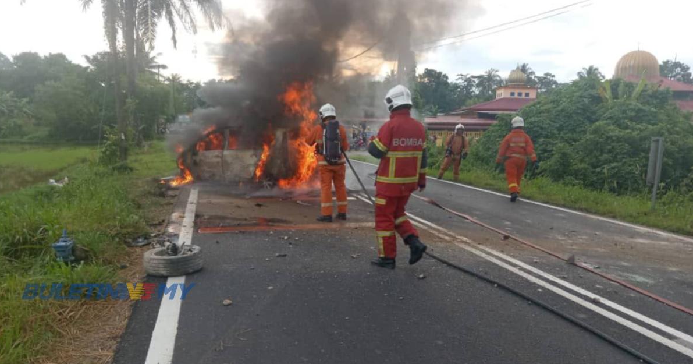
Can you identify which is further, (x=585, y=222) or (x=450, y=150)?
(x=450, y=150)

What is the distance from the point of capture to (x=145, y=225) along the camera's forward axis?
6194 millimetres

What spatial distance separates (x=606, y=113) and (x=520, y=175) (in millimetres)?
4635

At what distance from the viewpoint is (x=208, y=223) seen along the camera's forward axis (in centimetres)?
662

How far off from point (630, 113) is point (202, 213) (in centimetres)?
1095

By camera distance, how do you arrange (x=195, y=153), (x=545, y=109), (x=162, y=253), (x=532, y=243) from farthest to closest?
(x=545, y=109) → (x=195, y=153) → (x=532, y=243) → (x=162, y=253)

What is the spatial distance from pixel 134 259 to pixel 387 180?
2.78 meters

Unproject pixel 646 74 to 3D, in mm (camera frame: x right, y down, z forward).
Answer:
(20471, -7339, 31519)

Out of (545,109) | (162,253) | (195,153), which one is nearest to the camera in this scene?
(162,253)

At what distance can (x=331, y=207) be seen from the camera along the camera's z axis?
6957mm

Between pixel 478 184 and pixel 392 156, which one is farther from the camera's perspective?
pixel 478 184

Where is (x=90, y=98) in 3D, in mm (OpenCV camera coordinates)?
(-19337, -6328, 34834)

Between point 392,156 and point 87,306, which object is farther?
point 392,156

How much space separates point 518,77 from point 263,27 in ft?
107

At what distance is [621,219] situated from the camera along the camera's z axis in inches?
313

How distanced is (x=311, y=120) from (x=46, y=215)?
6.59m

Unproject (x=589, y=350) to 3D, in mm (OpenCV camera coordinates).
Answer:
(1640, 1141, 3125)

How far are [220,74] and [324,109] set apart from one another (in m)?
6.06

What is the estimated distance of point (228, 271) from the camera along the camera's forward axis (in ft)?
14.8

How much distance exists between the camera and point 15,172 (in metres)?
14.4

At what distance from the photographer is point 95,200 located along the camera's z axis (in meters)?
6.64

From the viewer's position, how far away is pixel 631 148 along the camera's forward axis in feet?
36.2

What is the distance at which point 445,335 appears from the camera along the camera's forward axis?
10.8 feet
